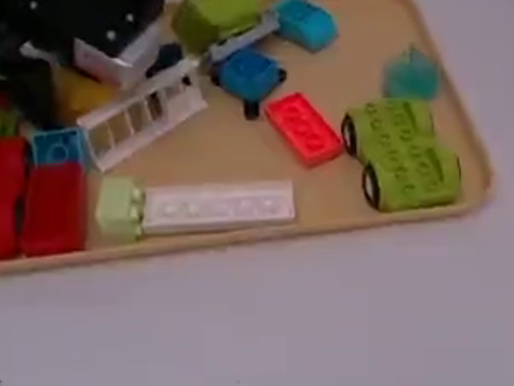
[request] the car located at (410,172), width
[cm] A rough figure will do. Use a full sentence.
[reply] Measured across, the car located at (410,172) comes to 6 centimeters.
